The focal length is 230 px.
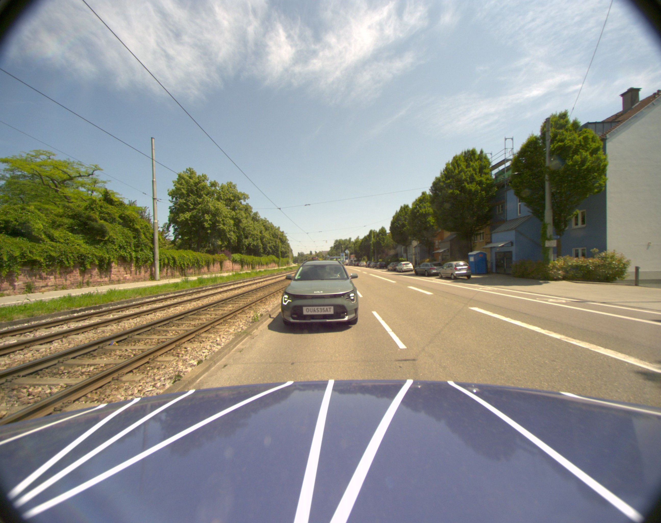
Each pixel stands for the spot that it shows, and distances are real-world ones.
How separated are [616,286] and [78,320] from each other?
25.2 meters

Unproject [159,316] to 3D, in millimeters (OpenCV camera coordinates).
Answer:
(-5975, 1789, 8036)

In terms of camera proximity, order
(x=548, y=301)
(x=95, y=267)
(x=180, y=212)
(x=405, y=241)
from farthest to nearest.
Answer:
(x=405, y=241)
(x=180, y=212)
(x=95, y=267)
(x=548, y=301)

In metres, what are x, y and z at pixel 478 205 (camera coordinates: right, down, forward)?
(14.68, -5.88, 23.24)

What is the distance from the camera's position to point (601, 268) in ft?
48.0

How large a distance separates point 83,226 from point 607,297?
2814 cm

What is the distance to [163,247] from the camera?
22725 mm

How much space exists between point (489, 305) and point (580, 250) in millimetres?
15518

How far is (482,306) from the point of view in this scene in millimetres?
7872

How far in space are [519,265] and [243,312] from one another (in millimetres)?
19472

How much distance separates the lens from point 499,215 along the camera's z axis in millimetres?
25099

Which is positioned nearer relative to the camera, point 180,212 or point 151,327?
point 151,327

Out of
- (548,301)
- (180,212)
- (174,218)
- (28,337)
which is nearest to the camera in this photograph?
(28,337)

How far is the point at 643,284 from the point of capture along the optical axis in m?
15.2

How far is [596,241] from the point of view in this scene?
15744 millimetres

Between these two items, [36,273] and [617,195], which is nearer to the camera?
[36,273]

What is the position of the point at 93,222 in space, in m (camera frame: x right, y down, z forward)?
(-14.83, -2.60, 14.48)

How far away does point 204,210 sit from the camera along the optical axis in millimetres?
33642

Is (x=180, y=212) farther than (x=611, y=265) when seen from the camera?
Yes

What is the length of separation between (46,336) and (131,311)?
2.83 metres

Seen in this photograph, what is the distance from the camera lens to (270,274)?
29891 mm

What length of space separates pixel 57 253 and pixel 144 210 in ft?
75.0

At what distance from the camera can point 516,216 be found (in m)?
21.3
